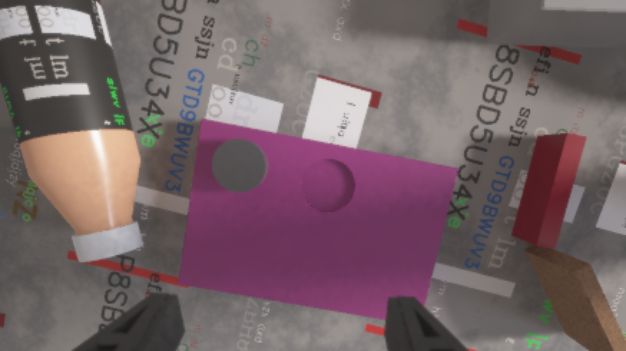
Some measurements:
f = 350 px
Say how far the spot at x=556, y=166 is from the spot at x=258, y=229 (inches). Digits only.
6.4
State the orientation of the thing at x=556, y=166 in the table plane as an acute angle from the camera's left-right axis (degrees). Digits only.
80
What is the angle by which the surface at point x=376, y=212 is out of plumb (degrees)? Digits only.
90
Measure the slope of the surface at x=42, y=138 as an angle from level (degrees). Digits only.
4
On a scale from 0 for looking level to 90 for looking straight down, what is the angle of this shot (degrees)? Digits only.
87
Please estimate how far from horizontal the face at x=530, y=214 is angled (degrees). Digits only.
90
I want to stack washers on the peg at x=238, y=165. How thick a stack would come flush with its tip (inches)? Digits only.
0.5
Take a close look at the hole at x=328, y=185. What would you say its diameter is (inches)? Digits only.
1.2
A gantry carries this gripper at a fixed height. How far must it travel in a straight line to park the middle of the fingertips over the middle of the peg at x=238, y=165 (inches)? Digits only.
1.9
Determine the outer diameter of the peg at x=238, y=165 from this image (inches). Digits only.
1.1
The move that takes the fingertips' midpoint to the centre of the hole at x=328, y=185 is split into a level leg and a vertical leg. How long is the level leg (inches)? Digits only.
1.2
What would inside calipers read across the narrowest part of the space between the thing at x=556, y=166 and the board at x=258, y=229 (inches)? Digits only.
1.9
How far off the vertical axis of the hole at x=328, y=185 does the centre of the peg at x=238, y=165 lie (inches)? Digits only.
1.9
